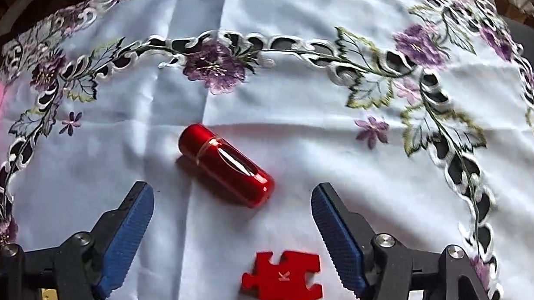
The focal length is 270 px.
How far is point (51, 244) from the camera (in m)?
0.162
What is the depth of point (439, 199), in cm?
14.2
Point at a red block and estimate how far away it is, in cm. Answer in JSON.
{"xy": [282, 281], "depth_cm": 12.7}
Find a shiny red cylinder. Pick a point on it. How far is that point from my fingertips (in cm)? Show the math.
Where the fingertips would meet: pixel (233, 187), depth ≈ 12.9 cm
Shiny red cylinder: pixel (214, 156), depth ≈ 16.7 cm
Ahead = object depth - fingertip depth = 16.7 - 12.9 = 3.8 cm
Right of the fingertips ≈ -1.1 cm
Down from the fingertips ≈ -1.0 cm
Total distance = √(ahead² + right² + down²) = √(3.8² + (-1.1)² + (-1.0)²) = 4.1 cm
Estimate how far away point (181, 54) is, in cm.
25.0
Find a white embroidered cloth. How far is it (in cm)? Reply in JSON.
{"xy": [369, 89], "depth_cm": 20.0}
